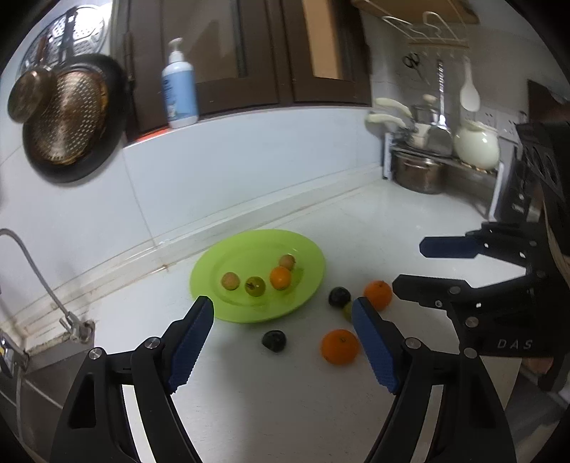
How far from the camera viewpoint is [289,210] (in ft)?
1.66

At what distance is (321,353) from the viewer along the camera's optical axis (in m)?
0.21

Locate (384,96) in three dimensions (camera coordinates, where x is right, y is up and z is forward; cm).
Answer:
(34.4, 49.2, 56.2)

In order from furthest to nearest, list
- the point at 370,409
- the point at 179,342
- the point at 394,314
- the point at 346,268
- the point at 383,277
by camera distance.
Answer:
the point at 346,268 → the point at 383,277 → the point at 394,314 → the point at 370,409 → the point at 179,342

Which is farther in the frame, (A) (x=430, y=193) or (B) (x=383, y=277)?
(A) (x=430, y=193)

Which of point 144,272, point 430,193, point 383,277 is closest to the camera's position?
point 383,277

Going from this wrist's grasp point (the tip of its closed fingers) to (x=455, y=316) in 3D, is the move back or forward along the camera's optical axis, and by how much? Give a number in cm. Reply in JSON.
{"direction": "back", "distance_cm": 5.7}

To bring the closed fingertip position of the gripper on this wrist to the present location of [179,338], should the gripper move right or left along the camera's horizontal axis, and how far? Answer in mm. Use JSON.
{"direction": "left", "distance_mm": 41}

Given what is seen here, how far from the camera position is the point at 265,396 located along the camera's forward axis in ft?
0.60

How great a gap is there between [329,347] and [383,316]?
0.10m

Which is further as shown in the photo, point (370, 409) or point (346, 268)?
point (346, 268)

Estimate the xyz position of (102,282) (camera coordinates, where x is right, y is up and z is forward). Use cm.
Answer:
(-35.2, -8.1, 31.5)

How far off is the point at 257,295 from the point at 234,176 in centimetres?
24.2

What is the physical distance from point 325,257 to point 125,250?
1.220ft

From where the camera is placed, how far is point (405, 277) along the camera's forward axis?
0.12 metres

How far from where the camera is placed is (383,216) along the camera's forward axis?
1.524 ft

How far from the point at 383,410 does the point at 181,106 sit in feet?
1.67

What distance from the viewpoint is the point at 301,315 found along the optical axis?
27.1cm

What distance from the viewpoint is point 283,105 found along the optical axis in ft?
1.51

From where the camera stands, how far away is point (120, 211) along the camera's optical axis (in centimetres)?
30.7

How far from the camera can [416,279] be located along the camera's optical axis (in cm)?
11.2

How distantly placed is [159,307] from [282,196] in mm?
342

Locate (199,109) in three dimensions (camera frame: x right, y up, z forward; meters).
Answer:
(-0.170, 0.270, 0.364)

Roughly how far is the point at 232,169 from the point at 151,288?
0.892 ft

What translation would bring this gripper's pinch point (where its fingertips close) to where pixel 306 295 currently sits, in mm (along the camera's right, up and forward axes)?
(32, -35, 146)

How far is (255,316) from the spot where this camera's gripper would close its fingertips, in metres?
0.14

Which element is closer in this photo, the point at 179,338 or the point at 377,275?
the point at 179,338
